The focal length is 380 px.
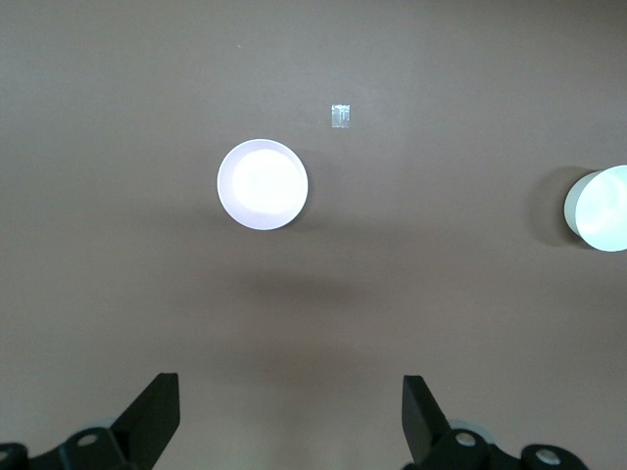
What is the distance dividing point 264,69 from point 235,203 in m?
0.184

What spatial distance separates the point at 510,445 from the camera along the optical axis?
2.114ft

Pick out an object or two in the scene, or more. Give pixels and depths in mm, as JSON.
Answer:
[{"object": "white bowl", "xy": [599, 209], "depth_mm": 526}, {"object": "pink bowl", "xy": [263, 183], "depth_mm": 534}]

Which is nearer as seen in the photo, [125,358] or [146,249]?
[146,249]

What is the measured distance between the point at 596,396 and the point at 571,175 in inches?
14.67

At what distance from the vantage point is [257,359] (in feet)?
1.991

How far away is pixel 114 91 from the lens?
0.510 meters

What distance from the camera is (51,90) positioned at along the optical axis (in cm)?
50.9

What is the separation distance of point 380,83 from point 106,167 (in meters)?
0.400

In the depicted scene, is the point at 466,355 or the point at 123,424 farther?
the point at 466,355

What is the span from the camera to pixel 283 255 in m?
0.568

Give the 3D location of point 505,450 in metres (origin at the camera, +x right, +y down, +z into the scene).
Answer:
(0.323, 0.363, 0.645)

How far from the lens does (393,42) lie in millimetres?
497

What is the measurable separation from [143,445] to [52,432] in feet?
2.310

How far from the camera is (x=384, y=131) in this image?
1.721ft

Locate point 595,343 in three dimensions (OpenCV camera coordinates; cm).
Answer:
(44.4, 16.6, 59.9)

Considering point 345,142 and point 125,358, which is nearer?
point 345,142

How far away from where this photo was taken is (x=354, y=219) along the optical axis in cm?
55.5
